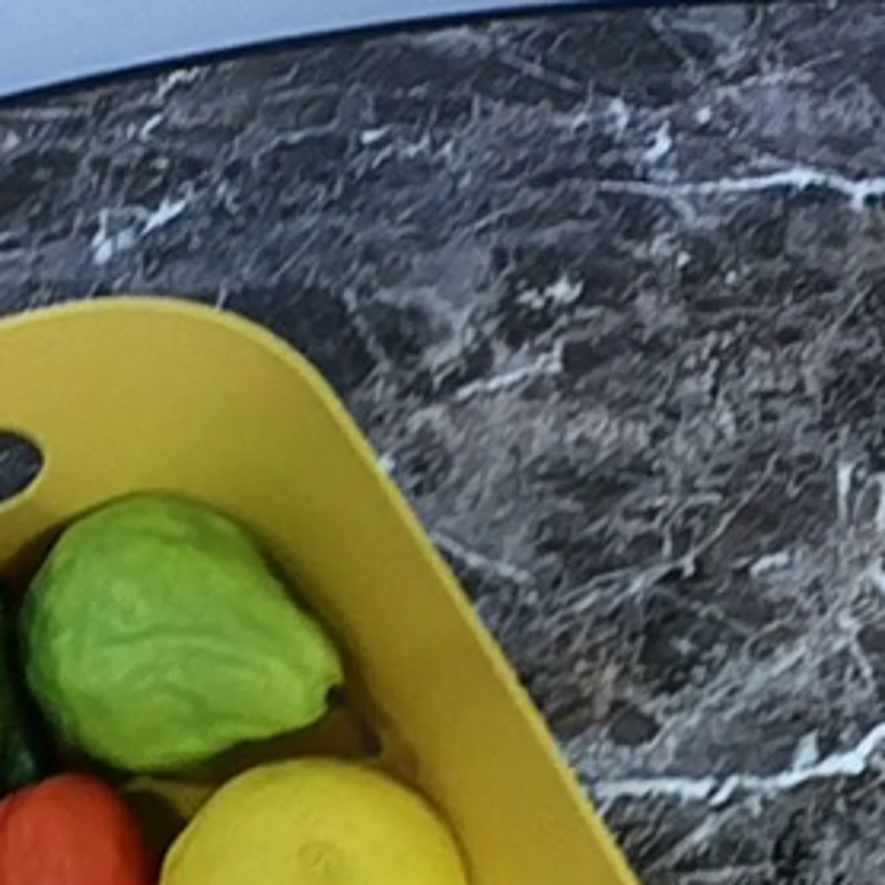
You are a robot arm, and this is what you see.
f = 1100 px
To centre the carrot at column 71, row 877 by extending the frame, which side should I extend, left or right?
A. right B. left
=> B
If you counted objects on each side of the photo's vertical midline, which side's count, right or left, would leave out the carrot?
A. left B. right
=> B
